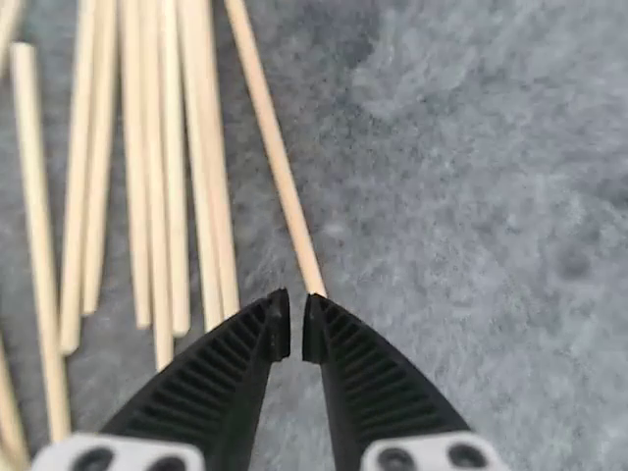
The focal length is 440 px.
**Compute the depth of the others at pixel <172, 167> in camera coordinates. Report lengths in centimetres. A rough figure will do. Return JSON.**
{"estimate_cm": 15}

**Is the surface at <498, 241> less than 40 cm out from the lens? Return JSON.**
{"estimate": true}

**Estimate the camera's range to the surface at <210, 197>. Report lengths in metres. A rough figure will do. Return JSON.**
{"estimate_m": 0.15}

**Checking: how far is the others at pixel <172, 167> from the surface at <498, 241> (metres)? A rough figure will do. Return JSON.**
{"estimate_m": 0.12}

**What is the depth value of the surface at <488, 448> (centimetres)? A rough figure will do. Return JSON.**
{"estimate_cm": 8}

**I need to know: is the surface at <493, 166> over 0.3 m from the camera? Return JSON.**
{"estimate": false}

